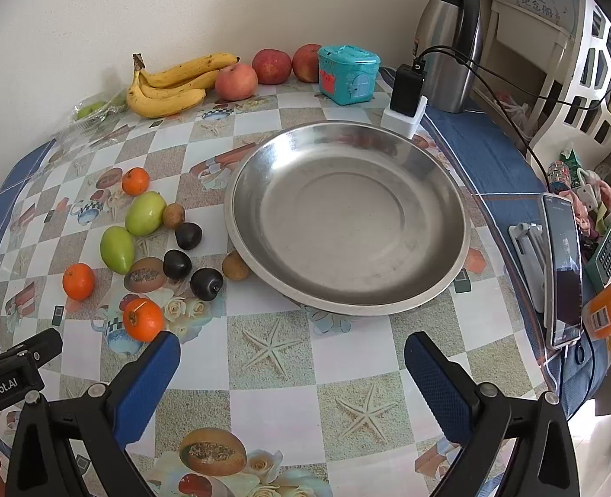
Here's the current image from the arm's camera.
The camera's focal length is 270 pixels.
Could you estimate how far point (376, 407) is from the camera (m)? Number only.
0.166
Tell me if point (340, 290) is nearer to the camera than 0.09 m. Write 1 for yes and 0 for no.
0
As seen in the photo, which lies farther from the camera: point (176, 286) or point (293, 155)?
point (293, 155)
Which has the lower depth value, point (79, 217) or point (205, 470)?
point (205, 470)
